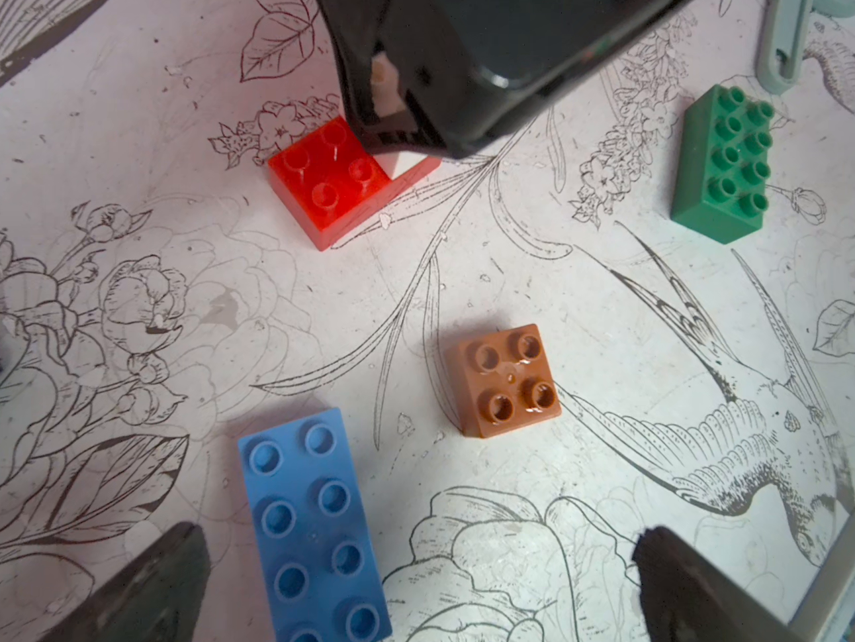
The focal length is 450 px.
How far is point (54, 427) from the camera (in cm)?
14.4
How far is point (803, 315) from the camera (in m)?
0.219
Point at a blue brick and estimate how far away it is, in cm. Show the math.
Location: (323, 586)
Edges: (259, 557), (368, 532)
Span in the image = √((368 − 259)² + (557 − 532)²) = 112 px
Real span ≈ 3.2 cm
Distance = focal length × real span / span in the image = 450 × 3.2 / 112 = 12.9 cm
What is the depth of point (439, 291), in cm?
18.3
